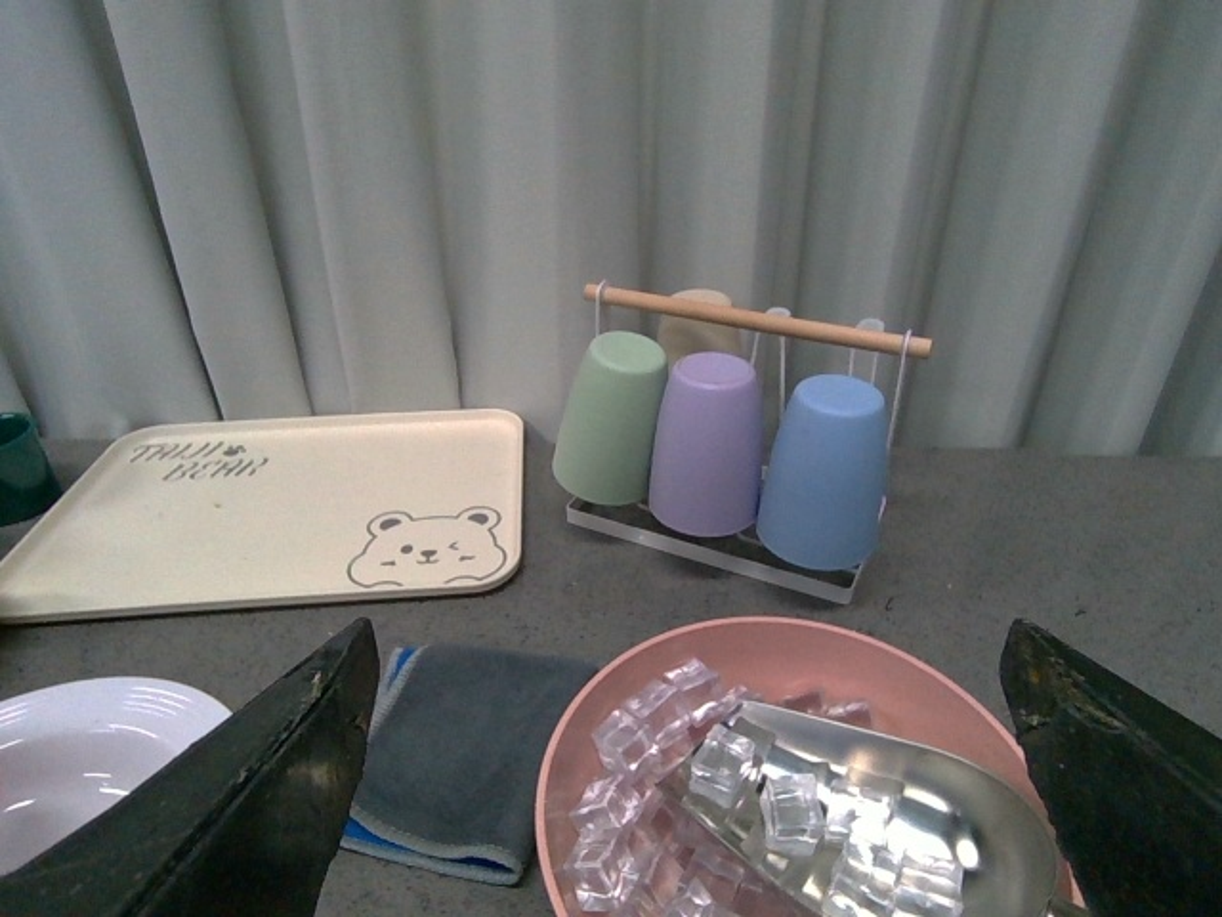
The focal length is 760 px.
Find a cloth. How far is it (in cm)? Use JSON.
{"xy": [464, 715], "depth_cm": 43.2}
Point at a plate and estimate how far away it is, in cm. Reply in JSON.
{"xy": [83, 744], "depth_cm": 40.7}
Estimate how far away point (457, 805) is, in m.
0.39
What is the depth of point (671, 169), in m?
0.64
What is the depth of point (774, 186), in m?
0.62
